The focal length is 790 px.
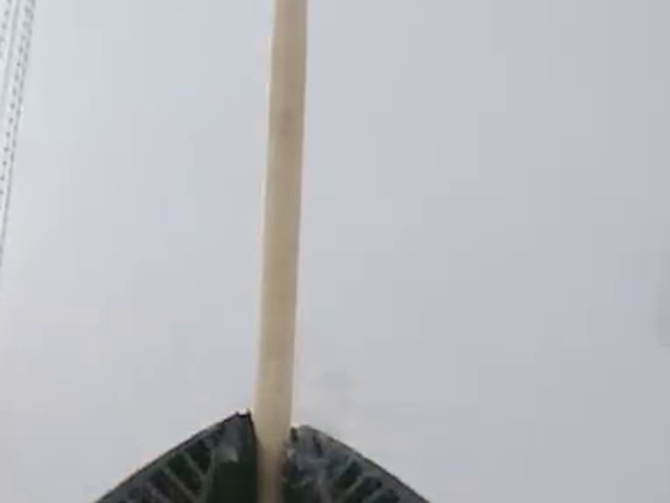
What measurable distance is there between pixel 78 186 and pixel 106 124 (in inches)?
2.10

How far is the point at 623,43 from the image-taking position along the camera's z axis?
0.484 metres

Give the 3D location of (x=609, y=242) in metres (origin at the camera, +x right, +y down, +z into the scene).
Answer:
(0.162, -0.005, 0.473)

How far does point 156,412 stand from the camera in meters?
0.577

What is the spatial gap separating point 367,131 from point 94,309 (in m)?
0.252

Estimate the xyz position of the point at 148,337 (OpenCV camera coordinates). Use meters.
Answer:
(-0.138, 0.064, 0.586)

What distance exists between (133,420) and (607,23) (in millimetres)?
420

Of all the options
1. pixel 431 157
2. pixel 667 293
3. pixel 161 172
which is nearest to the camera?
pixel 667 293

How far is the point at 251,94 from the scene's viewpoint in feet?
1.881

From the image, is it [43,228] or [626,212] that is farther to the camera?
[43,228]

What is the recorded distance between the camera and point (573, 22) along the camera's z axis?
1.632 feet

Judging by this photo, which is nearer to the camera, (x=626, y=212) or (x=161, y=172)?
(x=626, y=212)

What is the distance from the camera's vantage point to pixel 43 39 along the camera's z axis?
656 mm

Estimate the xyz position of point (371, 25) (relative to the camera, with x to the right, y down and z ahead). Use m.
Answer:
(0.025, -0.154, 0.550)

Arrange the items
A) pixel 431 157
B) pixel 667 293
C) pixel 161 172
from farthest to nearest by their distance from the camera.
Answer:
pixel 161 172
pixel 431 157
pixel 667 293

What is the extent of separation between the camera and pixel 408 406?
0.507 metres

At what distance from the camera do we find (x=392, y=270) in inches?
20.56

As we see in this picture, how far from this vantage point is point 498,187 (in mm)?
501

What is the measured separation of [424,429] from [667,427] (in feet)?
0.465

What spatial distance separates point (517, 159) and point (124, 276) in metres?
0.301

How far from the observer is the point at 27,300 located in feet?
2.089

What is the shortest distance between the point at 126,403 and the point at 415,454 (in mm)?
225
